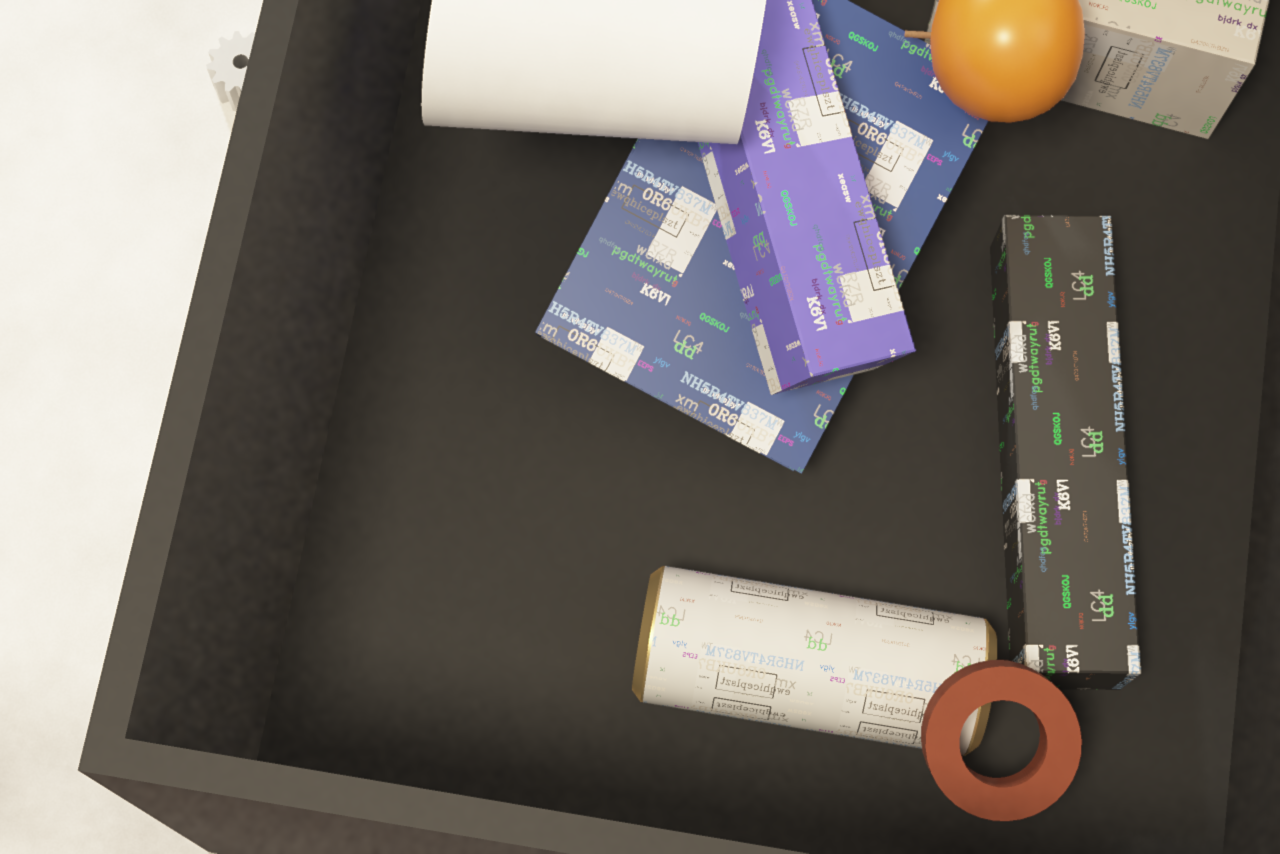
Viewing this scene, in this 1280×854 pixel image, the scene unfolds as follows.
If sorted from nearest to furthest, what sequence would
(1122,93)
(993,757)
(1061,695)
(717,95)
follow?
1. (717,95)
2. (1061,695)
3. (993,757)
4. (1122,93)

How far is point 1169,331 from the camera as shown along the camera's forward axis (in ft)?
3.000

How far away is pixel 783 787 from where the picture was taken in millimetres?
856

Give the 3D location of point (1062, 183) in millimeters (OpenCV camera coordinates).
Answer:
(180, -104, 933)

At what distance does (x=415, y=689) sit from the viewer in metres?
0.865

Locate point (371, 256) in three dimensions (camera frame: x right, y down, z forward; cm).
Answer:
(-11.3, -7.2, 91.9)

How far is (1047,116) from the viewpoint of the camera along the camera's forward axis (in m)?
0.943

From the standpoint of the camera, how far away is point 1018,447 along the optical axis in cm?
86.0

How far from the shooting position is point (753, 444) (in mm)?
855

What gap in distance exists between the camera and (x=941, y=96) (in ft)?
2.807

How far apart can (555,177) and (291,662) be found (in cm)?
23.3

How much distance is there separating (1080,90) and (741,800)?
33.3cm

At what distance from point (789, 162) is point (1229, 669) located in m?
0.274

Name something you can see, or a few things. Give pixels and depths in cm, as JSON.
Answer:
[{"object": "can", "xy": [802, 656], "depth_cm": 81.8}]

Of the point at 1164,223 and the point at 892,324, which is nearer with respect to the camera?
the point at 892,324

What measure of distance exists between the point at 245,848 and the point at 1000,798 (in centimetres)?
27.7

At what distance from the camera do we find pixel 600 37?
0.734 metres

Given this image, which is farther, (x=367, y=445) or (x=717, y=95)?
(x=367, y=445)
